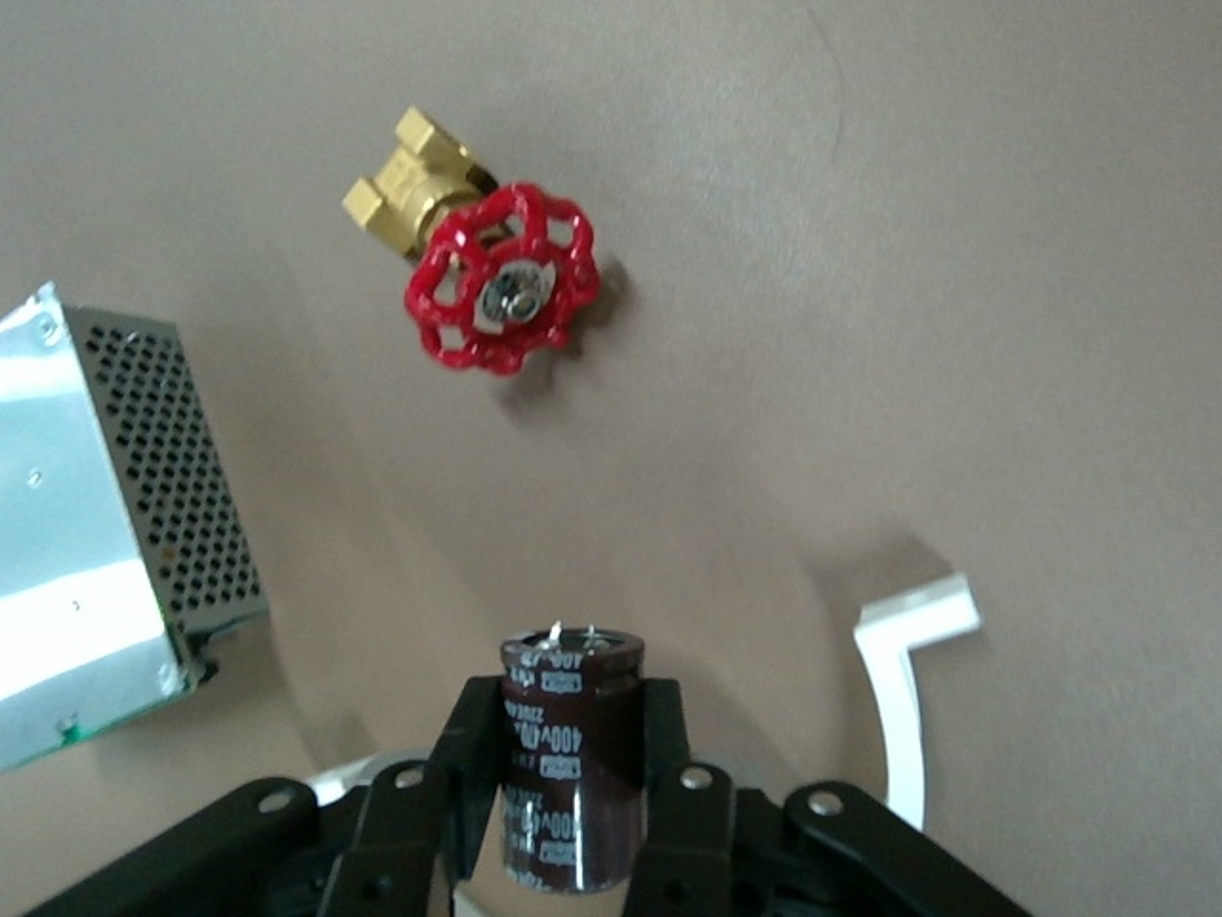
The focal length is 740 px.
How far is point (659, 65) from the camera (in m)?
0.199
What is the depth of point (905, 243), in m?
0.180
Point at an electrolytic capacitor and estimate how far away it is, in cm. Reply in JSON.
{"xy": [569, 682], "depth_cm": 13.9}
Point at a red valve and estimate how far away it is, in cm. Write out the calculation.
Position in the image: (524, 285)
Edges: (419, 326), (592, 236)
Size in the image = sqrt((592 - 419)^2 + (326 - 236)^2) = 195 px
Actual size: about 4.7 cm
Distance = focal length * actual size / size in the image = 740 * 4.7 / 195 = 17.8 cm
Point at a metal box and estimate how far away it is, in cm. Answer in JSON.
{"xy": [125, 553], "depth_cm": 21.2}
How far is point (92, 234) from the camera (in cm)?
26.7
